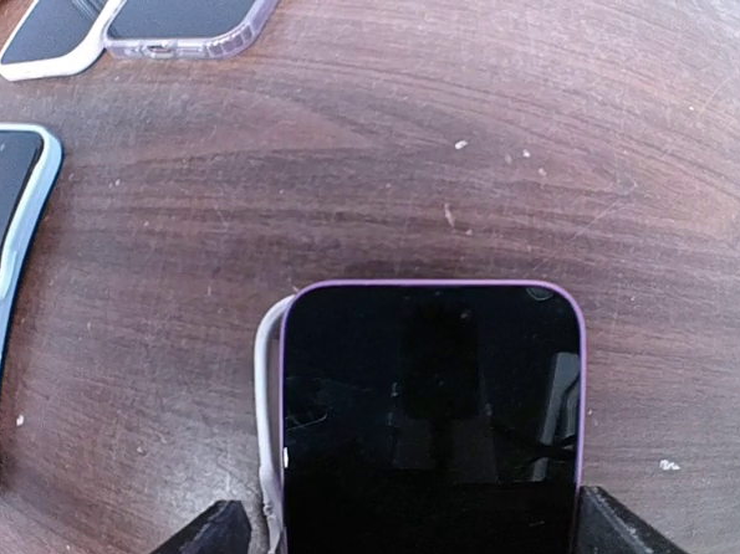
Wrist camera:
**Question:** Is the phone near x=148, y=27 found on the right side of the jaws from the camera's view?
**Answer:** No

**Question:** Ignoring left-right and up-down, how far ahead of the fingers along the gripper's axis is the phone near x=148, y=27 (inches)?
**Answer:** 3.7 in

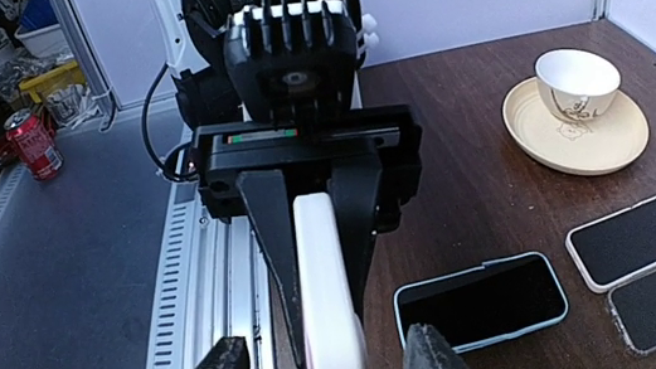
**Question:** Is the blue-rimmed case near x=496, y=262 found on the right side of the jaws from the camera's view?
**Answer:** Yes

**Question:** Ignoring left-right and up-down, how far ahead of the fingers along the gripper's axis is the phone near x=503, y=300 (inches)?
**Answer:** 7.0 in

